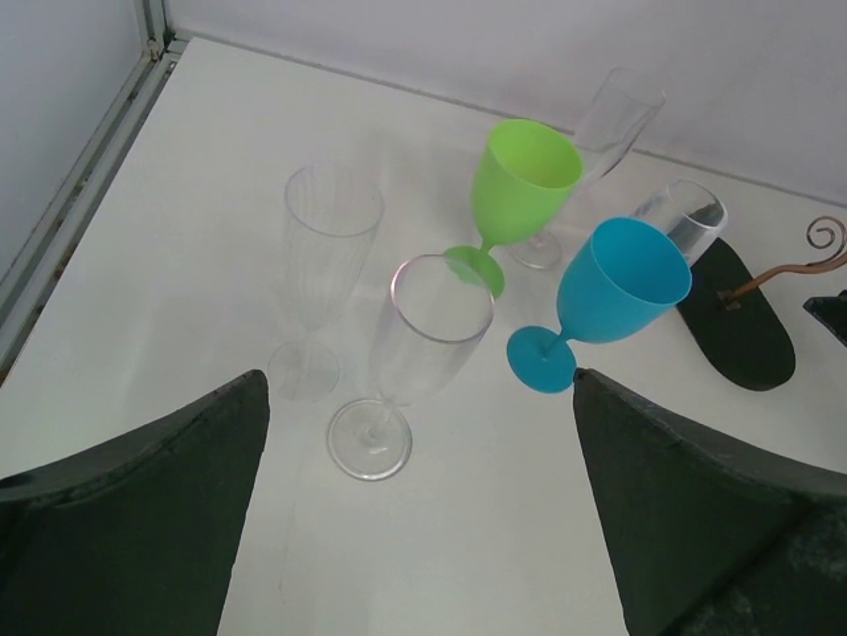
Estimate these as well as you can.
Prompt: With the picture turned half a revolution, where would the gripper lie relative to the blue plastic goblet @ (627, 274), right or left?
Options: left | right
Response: right

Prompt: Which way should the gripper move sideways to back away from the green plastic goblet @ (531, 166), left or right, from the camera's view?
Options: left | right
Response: left

